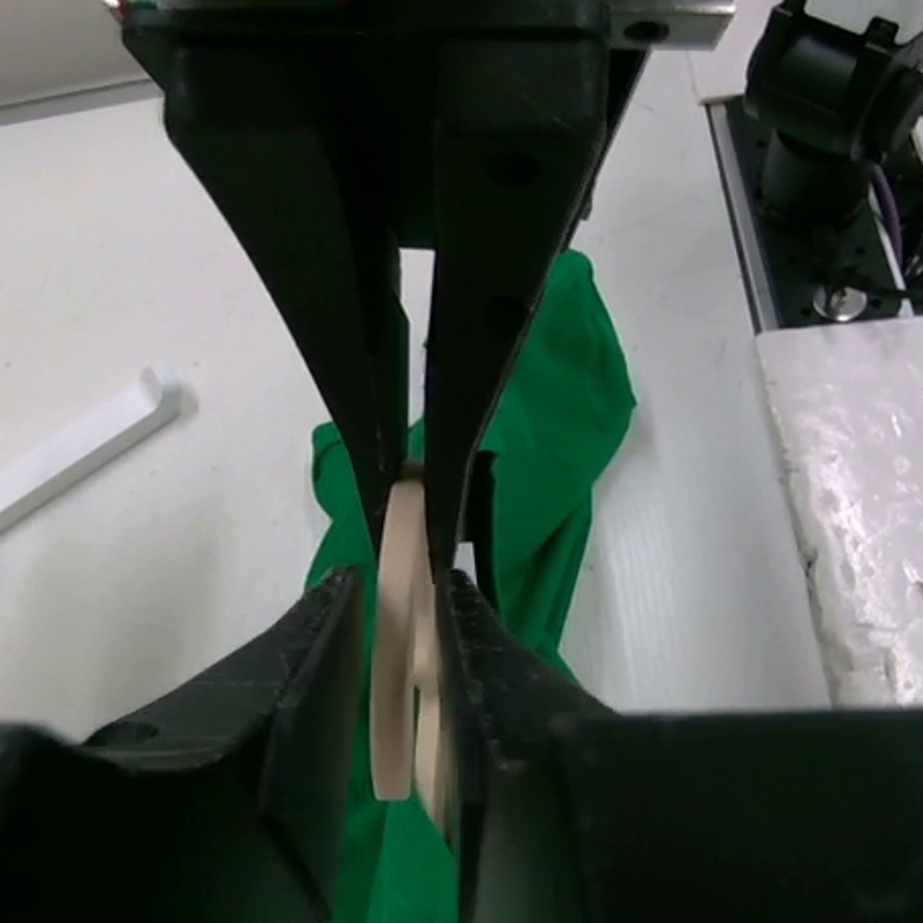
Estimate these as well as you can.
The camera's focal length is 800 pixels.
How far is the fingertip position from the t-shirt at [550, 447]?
30.3 centimetres
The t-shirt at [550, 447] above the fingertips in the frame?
yes
